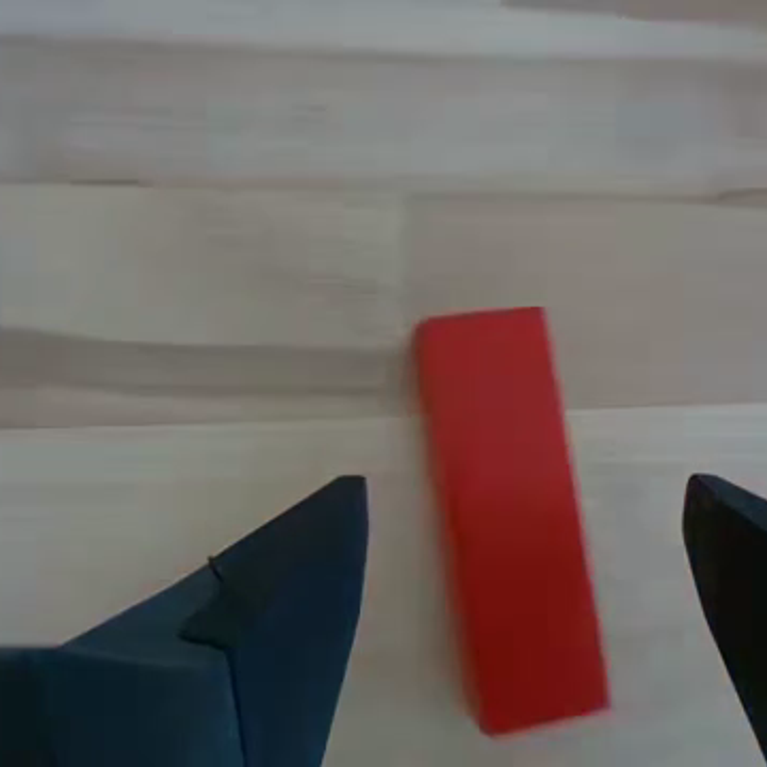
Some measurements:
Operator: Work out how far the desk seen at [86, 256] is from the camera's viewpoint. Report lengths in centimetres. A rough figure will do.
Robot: 13cm
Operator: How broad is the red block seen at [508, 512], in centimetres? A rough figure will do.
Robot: 3cm
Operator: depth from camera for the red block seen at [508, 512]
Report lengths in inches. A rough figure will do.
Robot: 5in
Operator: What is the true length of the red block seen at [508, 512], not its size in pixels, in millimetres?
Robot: 78mm
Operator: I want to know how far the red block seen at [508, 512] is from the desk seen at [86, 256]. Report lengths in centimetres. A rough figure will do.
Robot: 9cm
